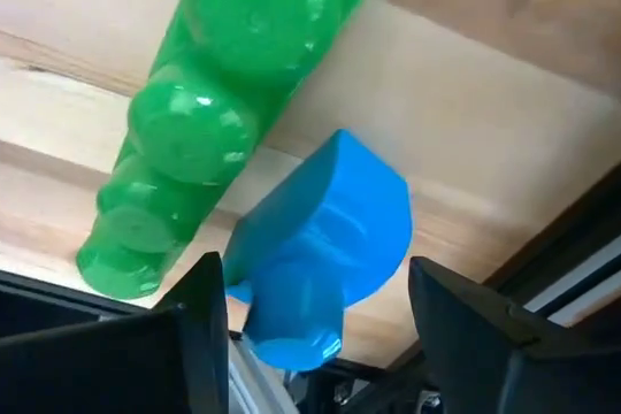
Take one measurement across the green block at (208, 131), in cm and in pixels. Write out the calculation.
True size ≈ 2.5 cm
Edges: (144, 85), (247, 159)
Apparent size = √((247 - 144)² + (159 - 85)²) = 127 px
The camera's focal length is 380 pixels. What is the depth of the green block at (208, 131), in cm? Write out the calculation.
Distance from the camera = focal length × true size / apparent size = 380 × 2.5 / 127 = 7.5 cm
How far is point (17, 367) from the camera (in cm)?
4.0
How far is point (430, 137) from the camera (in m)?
0.114
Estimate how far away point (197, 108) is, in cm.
7.3
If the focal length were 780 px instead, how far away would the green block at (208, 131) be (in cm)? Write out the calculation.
Distance from the camera = focal length × true size / apparent size = 780 × 2.5 / 127 = 15.4 cm
